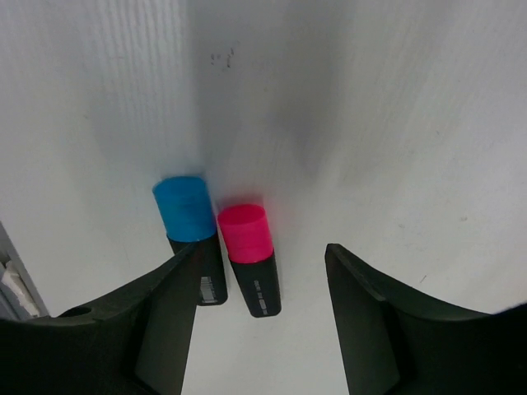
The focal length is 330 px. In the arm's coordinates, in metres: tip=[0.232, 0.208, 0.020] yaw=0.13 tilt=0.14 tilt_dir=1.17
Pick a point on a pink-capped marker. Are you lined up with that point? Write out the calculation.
Pink-capped marker: pixel (244, 225)
Where the gripper would land: (259, 210)
Error right in the picture ≈ -0.009 m
Error up in the picture ≈ -0.005 m
Picture right, in the arm's axes = (cos(yaw), sin(yaw)) = (cos(0.13), sin(0.13)) = (0.992, 0.130)
Picture up, in the arm's axes = (-sin(yaw), cos(yaw)) = (-0.130, 0.992)
Move = error right * picture right + error up * picture up = -0.009 * (0.992, 0.130) + (-0.005) * (-0.130, 0.992) = (-0.008, -0.006) m
New position = tip + move = (0.232, 0.208) + (-0.008, -0.006) = (0.224, 0.202) m
Distance to move = sqrt((-0.008)^2 + (-0.006)^2) = 0.010 m
Lined up (within 0.02 m)? 0.010 < 0.02, so yes
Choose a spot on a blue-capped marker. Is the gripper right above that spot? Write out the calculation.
Blue-capped marker: pixel (182, 197)
Where the gripper would land: (259, 210)
Error right in the picture ≈ -0.037 m
Error up in the picture ≈ 0.015 m
Picture right, in the arm's axes = (cos(yaw), sin(yaw)) = (cos(0.13), sin(0.13)) = (0.992, 0.130)
Picture up, in the arm's axes = (-sin(yaw), cos(yaw)) = (-0.130, 0.992)
Move = error right * picture right + error up * picture up = -0.037 * (0.992, 0.130) + 0.015 * (-0.130, 0.992) = (-0.039, 0.010) m
New position = tip + move = (0.232, 0.208) + (-0.039, 0.010) = (0.193, 0.218) m
Distance to move = sqrt((-0.039)^2 + 0.010^2) = 0.040 m
Lined up (within 0.02 m)? 0.040 >= 0.02, so no
